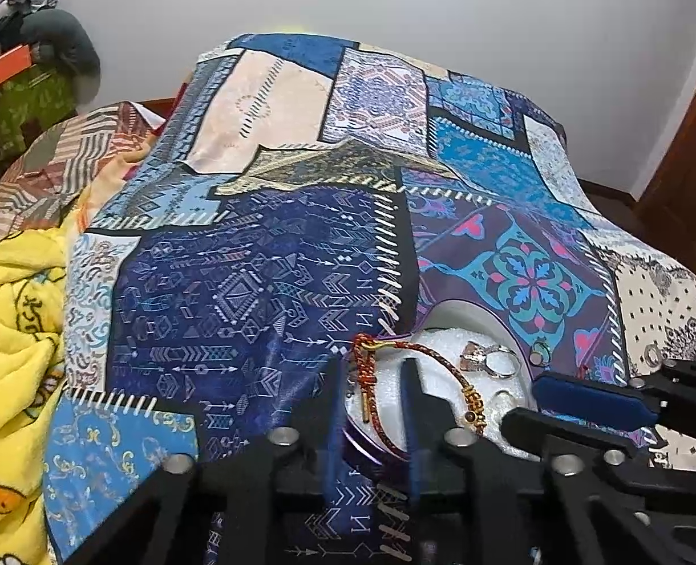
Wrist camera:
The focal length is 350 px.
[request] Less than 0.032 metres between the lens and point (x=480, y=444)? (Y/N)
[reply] N
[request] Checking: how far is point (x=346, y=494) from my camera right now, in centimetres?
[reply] Around 13.8 centimetres
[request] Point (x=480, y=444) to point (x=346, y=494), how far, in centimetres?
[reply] Around 9.2 centimetres
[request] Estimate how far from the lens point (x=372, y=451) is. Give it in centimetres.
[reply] Around 13.3 centimetres
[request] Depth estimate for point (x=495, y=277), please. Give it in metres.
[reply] Around 0.231 metres
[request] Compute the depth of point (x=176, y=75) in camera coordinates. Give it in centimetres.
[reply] Around 113.1 centimetres
